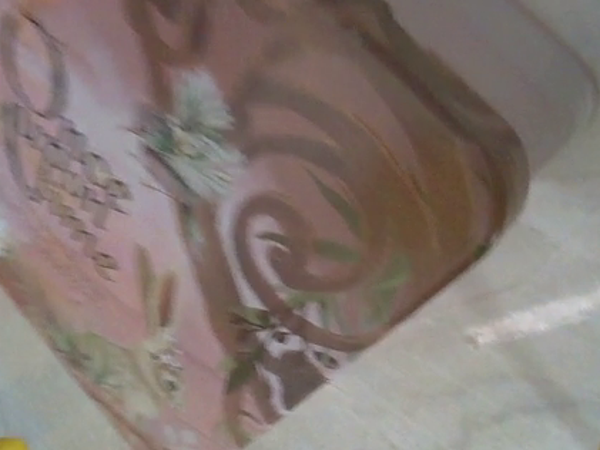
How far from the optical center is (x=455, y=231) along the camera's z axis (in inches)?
3.60

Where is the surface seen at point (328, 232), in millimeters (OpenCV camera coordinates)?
(5, 2, 107)

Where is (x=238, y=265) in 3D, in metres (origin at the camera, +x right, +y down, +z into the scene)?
(-0.014, 0.009, 0.127)

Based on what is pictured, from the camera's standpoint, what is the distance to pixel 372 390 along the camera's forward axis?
0.239 m

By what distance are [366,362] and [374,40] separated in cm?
16.8

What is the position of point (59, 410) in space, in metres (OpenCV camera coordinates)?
(-0.213, 0.165, 0.487)

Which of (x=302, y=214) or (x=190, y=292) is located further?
(x=190, y=292)

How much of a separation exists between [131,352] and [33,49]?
9.2 centimetres

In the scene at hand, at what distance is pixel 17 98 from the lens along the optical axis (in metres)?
0.158

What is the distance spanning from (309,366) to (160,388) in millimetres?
68

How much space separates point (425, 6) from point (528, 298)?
0.315 feet

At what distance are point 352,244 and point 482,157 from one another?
2.9 centimetres

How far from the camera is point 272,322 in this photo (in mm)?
127

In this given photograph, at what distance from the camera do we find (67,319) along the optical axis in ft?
0.639

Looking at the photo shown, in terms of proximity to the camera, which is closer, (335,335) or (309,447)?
(335,335)

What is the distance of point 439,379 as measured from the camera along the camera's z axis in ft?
0.703

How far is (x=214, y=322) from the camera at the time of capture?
141 mm

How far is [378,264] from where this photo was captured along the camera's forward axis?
10.3 cm

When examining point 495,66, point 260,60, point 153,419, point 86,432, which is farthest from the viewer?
point 86,432

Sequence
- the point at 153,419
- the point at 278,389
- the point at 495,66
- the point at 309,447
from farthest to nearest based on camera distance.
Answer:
the point at 309,447 → the point at 153,419 → the point at 495,66 → the point at 278,389

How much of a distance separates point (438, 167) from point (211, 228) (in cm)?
5.8

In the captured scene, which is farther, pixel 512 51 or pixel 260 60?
pixel 512 51

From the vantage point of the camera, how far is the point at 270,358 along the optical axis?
0.438ft
